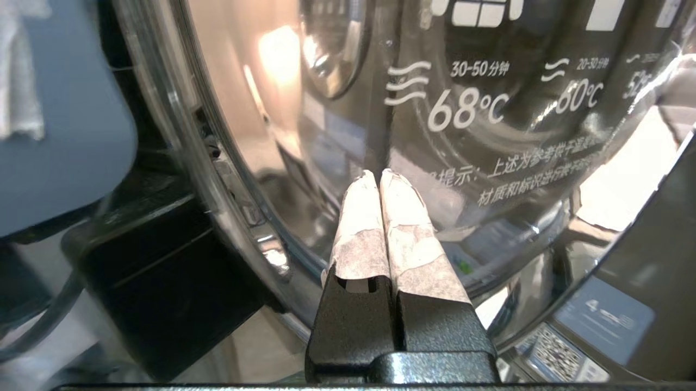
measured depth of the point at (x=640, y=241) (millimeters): 392
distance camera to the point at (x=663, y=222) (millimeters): 370
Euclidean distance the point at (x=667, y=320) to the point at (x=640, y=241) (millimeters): 89
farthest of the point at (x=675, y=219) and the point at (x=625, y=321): point at (x=625, y=321)
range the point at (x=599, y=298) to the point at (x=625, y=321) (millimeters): 34
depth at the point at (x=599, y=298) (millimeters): 441
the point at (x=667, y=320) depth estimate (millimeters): 385
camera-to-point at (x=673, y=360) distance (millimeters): 395
